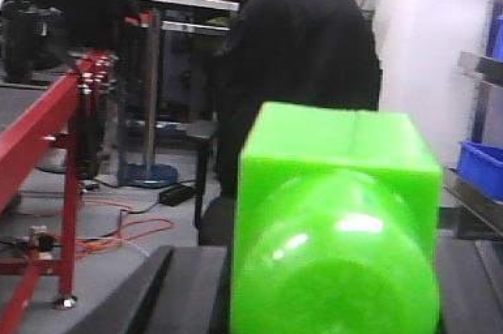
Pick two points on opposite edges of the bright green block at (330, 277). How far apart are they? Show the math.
Physical span: about 2.7 cm
Opposite edges: (232, 273), (437, 282)
Span in pixels = sqrt((437 - 232)^2 + (282 - 273)^2) = 205 px
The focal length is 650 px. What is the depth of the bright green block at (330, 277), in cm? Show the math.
Depth = focal length * physical span / span in pixels = 650 * 2.7 / 205 = 8.6 cm
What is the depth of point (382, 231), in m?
0.083
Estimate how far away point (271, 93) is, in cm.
212.5
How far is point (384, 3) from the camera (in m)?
3.144
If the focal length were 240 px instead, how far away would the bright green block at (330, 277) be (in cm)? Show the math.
Depth = focal length * physical span / span in pixels = 240 * 2.7 / 205 = 3.2 cm
